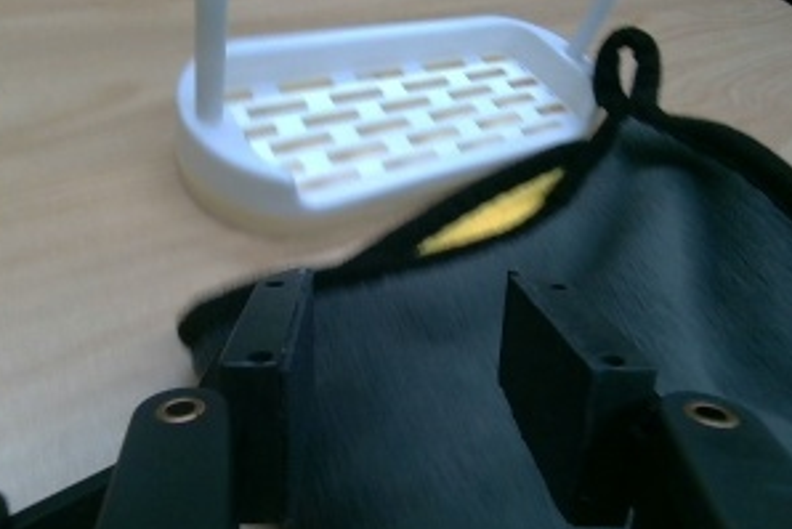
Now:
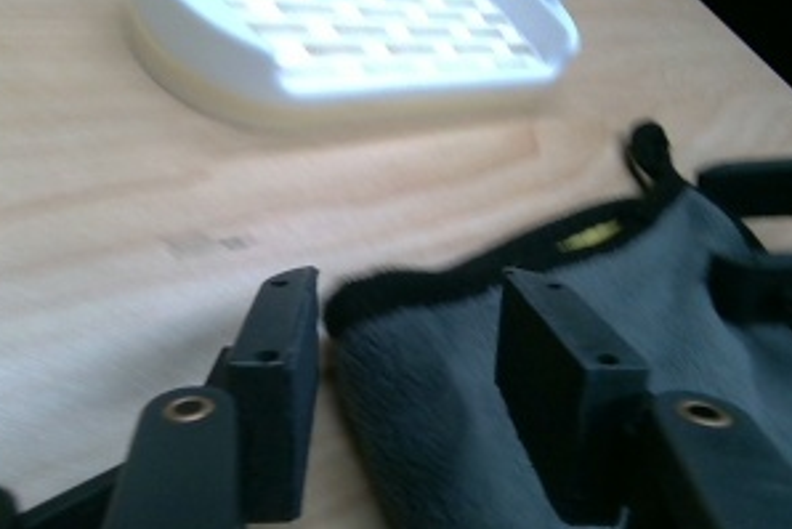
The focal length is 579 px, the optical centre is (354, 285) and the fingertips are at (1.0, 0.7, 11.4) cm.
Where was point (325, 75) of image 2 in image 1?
[347, 181]
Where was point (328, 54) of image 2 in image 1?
[350, 158]
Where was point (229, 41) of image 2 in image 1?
[252, 175]
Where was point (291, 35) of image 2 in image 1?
[315, 148]
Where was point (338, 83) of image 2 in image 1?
[359, 186]
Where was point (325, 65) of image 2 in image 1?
[347, 170]
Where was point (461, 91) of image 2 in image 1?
[484, 167]
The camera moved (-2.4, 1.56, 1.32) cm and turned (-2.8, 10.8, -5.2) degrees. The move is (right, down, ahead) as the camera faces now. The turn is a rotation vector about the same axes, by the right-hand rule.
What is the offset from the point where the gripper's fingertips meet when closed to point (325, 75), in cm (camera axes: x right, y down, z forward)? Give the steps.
Same point in image 1: (347, 181)
Lens distortion: small
Corrected for the turn = (347, 181) rotated by (2.8, -10.8, 5.2) degrees = (247, 144)
Parallax in x = 247 - 325 = -78 px
Pixels from centre = 247 - 354 = -107 px
Depth = (focal length * move right - pixels from centre * move ahead) / parallax = (579 * (-2.4) - (-107) * 1.32) / (-78) = (-1389.6 - (-141.24)) / (-78) = -1248.36 / (-78) = 16.0 cm
Right of the camera = (x - centre x) * depth / focal length = (325 - 354) * 16.0 / 579 = -0.8 cm
Down from the camera = (y - centre y) * depth / focal length = (75 - 285) * 16.0 / 579 = -5.8 cm
Offset = (right, down, depth) - fingertips = (-0.8, -5.8, 16.0) - (1.0, 0.7, 11.4) = (-1.8, -6.5, 4.6) cm
If I closed now, would that point be between the fingertips? no
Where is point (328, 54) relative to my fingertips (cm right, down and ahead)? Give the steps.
Same point in image 1: (350, 158)
Lens distortion: small
Corrected for the turn = (350, 158) rotated by (2.8, -10.8, 5.2) degrees = (252, 121)
Parallax in x = 252 - 328 = -76 px
Pixels from centre = 252 - 354 = -102 px
Depth = (focal length * move right - pixels from centre * move ahead) / parallax = (579 * (-2.4) - (-102) * 1.32) / (-76) = (-1389.6 - (-134.64)) / (-76) = -1254.96 / (-76) = 16.5 cm
Right of the camera = (x - centre x) * depth / focal length = (328 - 354) * 16.5 / 579 = -0.7 cm
Down from the camera = (y - centre y) * depth / focal length = (54 - 285) * 16.5 / 579 = -6.6 cm
Offset = (right, down, depth) - fingertips = (-0.7, -6.6, 16.5) - (1.0, 0.7, 11.4) = (-1.7, -7.3, 5.1) cm
If I closed now, would that point be between the fingertips? no
